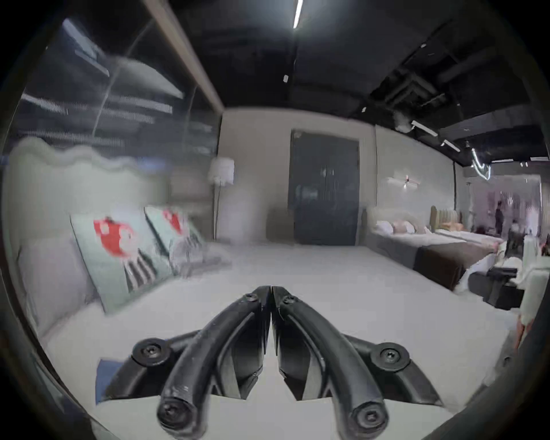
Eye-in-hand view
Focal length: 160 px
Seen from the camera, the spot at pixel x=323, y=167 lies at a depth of 9.5 ft.
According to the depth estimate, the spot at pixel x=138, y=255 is 1.6 ft from the camera.
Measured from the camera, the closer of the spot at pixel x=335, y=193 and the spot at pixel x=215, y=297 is the spot at pixel x=215, y=297.
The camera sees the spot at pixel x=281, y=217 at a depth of 7.2 ft.
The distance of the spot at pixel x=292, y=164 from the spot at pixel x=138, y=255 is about 9.2 ft.
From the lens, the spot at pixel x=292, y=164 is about 9.5 ft away.
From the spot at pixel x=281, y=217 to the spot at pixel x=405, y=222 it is 8.4 ft.
